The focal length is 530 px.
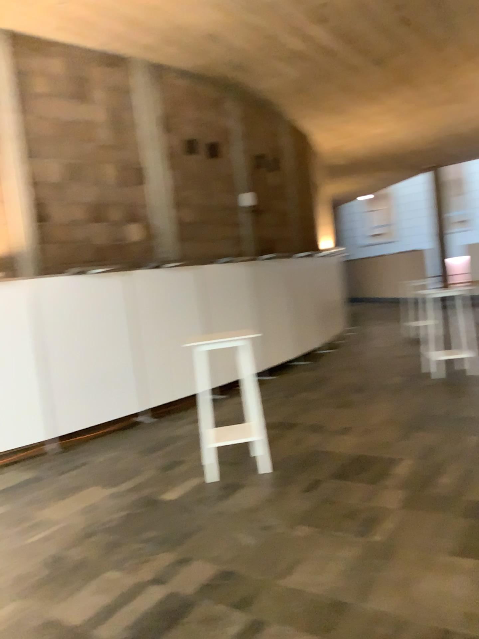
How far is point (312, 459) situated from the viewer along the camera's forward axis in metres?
4.48

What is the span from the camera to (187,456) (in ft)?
16.3

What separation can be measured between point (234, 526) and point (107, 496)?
128 cm

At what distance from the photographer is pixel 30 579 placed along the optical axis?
3.13 meters

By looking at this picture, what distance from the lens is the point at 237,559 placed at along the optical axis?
120 inches

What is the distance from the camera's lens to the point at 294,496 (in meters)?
3.81

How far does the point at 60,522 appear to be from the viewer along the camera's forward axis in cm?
388

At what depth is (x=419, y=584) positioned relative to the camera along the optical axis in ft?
8.63

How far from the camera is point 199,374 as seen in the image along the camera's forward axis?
4.23 meters

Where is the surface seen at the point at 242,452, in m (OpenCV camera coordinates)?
(0.03, 1.30, 4.91)

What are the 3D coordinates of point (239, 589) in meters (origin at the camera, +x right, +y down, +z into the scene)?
(0.01, 1.45, 2.77)

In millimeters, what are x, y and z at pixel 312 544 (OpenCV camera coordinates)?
(436, 1375, 3129)

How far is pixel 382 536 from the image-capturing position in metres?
3.12

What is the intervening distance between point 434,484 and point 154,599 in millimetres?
2100
